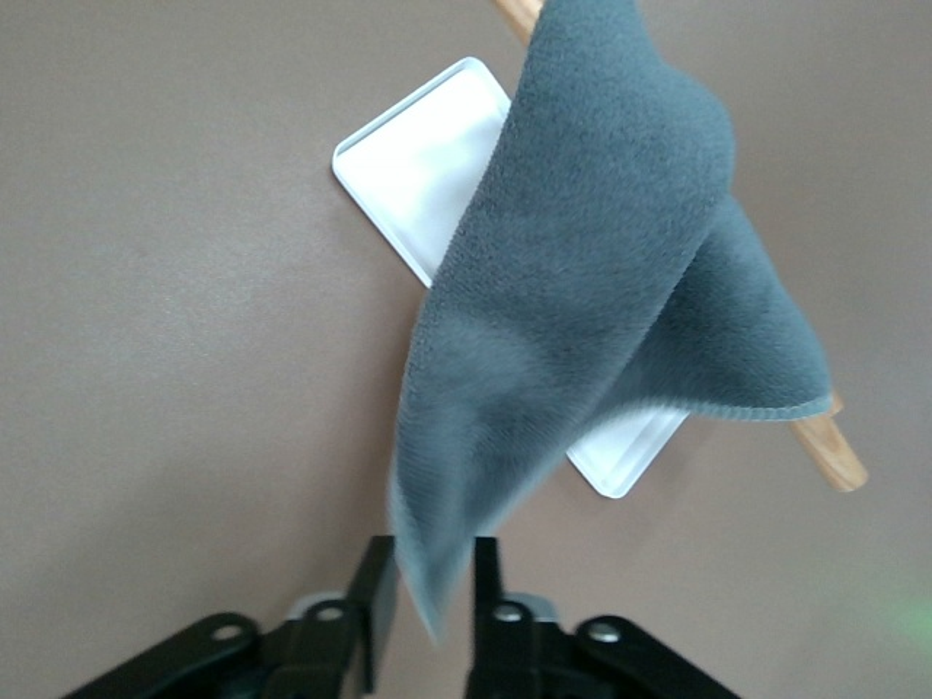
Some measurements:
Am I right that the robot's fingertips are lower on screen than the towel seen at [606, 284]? Yep.
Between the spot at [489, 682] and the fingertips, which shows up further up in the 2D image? The fingertips.
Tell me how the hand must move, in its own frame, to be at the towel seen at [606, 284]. 5.2cm right, then 8.3cm up, then 1.8cm forward.
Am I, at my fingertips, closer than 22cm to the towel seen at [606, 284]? Yep.
